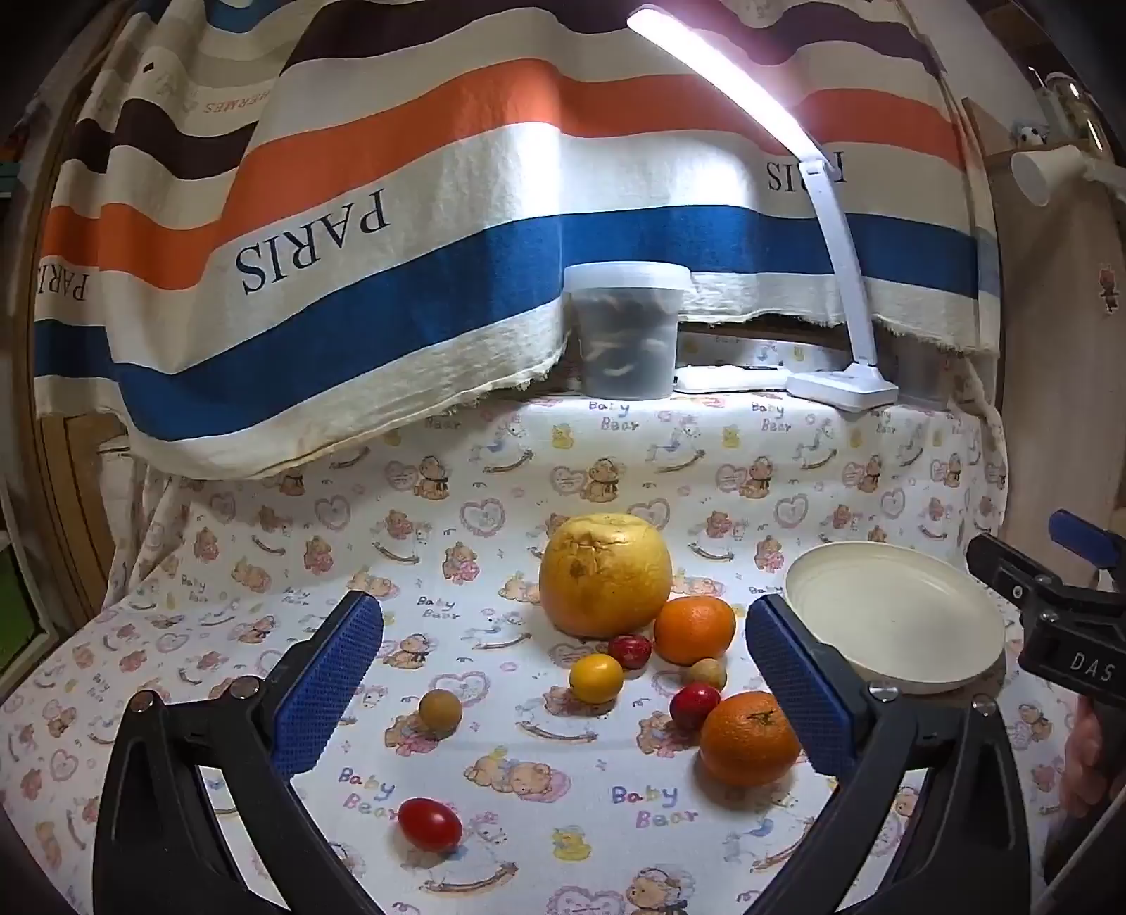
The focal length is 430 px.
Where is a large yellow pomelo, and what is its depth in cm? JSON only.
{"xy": [607, 566], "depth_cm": 24.5}
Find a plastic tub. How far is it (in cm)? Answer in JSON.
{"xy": [627, 303], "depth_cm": 30.3}
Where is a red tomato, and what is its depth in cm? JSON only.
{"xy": [431, 827], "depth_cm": 12.1}
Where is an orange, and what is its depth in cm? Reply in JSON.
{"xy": [748, 745], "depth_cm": 14.4}
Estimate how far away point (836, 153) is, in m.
0.27
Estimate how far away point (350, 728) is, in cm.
18.6
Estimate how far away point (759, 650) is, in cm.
9.4
